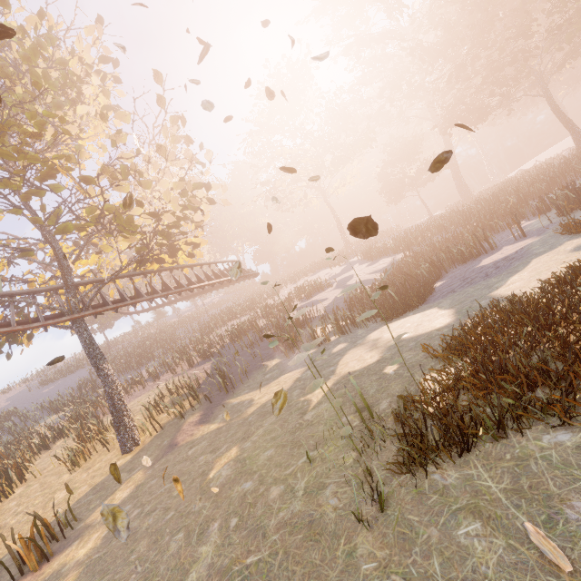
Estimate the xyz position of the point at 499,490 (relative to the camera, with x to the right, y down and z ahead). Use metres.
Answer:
(2.14, 2.04, 2.96)

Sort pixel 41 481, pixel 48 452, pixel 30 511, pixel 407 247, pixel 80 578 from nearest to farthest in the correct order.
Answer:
pixel 80 578 → pixel 30 511 → pixel 41 481 → pixel 48 452 → pixel 407 247

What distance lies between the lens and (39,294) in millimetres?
18438

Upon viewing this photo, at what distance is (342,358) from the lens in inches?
412

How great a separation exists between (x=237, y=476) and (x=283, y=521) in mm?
2327

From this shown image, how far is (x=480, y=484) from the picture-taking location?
3133 millimetres

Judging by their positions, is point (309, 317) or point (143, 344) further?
point (143, 344)

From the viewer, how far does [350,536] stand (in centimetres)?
340

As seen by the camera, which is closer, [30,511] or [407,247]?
[30,511]

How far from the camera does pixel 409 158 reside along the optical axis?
137 ft

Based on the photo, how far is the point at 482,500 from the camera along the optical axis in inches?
117

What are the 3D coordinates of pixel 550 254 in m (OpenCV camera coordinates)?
(8.23, -1.14, 9.20)

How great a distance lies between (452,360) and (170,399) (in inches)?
621

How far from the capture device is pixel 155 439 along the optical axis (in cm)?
1262

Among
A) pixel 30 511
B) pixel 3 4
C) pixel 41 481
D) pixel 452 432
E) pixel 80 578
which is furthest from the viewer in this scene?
pixel 41 481

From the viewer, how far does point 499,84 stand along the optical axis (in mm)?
28359

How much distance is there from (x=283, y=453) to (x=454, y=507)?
12.0 feet

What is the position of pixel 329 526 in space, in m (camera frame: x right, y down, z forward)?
(0.50, 2.99, 3.68)

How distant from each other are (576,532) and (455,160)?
5056 centimetres

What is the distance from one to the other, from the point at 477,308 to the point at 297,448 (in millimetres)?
6113

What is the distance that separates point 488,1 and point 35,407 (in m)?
60.9

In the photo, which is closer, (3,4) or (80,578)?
(80,578)

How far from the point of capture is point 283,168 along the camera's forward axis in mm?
4555
